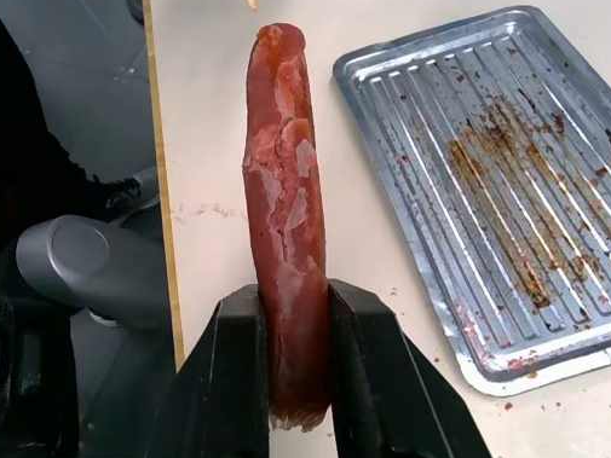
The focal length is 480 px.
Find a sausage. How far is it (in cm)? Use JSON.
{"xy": [280, 160], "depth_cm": 9.1}
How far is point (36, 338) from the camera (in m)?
0.379
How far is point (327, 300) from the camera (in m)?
0.088
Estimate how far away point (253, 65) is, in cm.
10.7
